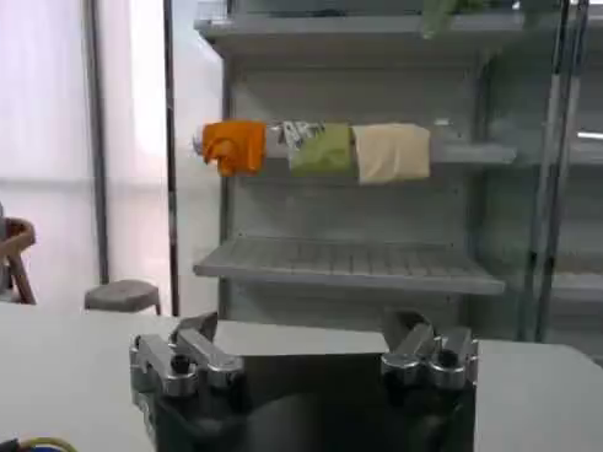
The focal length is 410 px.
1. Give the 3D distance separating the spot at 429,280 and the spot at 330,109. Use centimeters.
72.6 centimeters
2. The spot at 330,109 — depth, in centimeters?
151.3 centimeters
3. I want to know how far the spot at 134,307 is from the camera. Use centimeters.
164.1 centimeters
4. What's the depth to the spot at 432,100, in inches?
57.6 inches
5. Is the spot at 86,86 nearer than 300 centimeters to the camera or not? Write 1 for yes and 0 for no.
1
